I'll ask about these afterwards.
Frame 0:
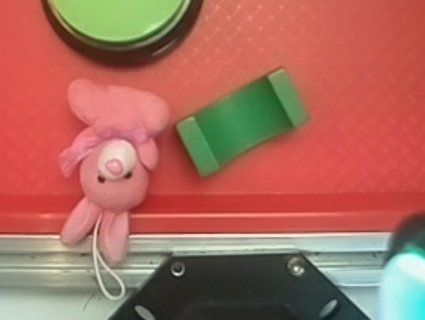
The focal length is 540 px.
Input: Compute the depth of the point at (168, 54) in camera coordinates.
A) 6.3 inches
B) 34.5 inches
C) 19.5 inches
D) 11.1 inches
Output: D
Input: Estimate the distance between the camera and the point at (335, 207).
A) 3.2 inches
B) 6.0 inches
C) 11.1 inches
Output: C
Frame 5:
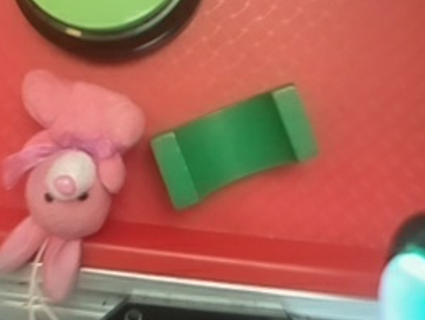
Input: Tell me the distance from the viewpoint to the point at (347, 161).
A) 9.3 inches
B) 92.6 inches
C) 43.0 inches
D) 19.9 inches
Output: A
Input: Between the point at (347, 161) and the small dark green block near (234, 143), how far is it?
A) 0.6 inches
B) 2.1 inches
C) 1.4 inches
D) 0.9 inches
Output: B
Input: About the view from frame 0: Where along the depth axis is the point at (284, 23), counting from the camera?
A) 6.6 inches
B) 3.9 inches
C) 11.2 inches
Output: C
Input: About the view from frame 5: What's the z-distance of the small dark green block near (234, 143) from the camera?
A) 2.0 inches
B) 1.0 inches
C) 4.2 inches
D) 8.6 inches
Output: D
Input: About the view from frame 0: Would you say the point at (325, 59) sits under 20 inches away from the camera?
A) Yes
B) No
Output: A
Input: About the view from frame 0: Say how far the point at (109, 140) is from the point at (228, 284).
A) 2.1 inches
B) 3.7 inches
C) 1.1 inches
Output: B
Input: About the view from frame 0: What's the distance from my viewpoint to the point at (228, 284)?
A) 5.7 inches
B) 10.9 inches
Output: B
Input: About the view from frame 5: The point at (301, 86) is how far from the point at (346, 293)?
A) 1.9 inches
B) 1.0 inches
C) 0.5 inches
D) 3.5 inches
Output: D
